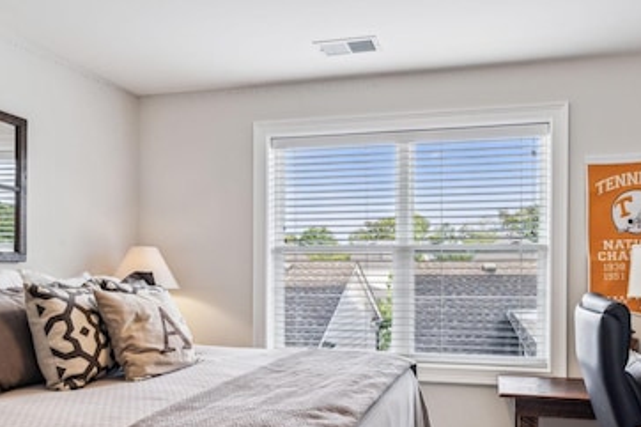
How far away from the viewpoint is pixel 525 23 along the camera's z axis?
275 cm

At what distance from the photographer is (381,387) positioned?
6.41 ft

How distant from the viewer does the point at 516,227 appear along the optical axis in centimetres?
324

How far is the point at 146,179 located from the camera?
4031 millimetres

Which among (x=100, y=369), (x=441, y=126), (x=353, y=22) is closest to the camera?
(x=100, y=369)

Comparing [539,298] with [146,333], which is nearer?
[146,333]

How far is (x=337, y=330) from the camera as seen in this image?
11.6 feet

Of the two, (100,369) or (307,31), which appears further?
(307,31)

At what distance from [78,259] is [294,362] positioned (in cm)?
179

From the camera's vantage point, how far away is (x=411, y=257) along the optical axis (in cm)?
343

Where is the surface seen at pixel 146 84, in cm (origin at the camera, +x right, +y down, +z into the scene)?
(-116, -85, 383)

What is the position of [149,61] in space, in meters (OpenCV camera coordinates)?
(-1.01, -0.90, 3.43)

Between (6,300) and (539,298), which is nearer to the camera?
(6,300)

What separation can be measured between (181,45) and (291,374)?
2.02 m

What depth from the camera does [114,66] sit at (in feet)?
11.6

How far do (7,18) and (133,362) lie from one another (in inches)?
75.8

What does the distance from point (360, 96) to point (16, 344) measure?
2.44 m

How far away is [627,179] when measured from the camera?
9.81ft

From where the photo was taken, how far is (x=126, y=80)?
12.4 feet

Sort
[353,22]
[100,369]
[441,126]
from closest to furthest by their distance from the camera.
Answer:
[100,369], [353,22], [441,126]

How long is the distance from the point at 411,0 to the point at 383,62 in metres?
0.76

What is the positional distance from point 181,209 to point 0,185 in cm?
119

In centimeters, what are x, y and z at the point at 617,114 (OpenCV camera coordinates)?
(175, -58, 305)
